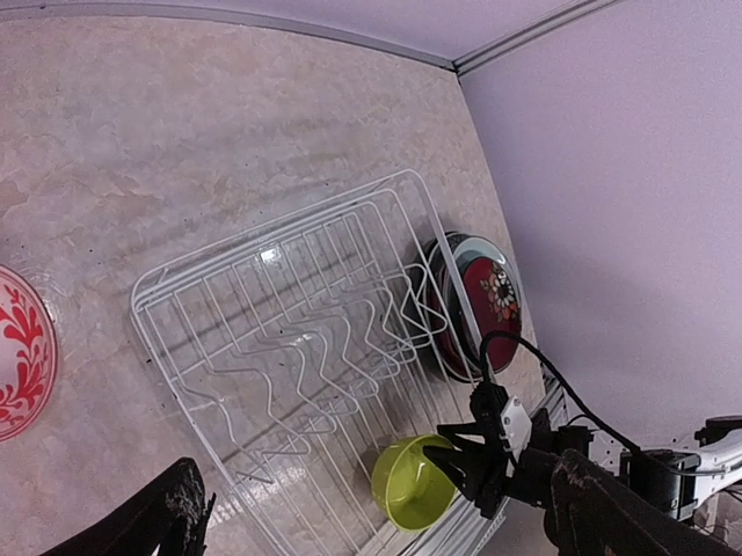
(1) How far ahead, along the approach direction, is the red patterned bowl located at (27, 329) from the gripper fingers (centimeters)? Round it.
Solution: Along the gripper's pointing direction, the red patterned bowl located at (27, 329) lies ahead of the fingertips by 11 cm.
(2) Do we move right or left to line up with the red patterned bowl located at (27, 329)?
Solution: To center on the red patterned bowl located at (27, 329), the arm must translate left.
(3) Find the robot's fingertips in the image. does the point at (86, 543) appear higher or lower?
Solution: The point at (86, 543) is lower in the image.
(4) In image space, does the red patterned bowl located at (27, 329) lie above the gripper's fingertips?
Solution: Yes.
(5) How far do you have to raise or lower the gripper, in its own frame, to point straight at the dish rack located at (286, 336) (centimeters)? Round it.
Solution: In gripper coordinates, the vertical correction needed to align with the dish rack located at (286, 336) is 14 cm down.
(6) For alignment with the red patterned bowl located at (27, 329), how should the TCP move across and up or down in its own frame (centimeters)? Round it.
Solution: In the gripper frame, pointing the fingers straight at the red patterned bowl located at (27, 329) calls for a shift of 24 cm left and 4 cm down.
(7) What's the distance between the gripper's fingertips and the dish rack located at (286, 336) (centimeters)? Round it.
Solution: Right now, the dish rack located at (286, 336) is 32 cm from the gripper tips.
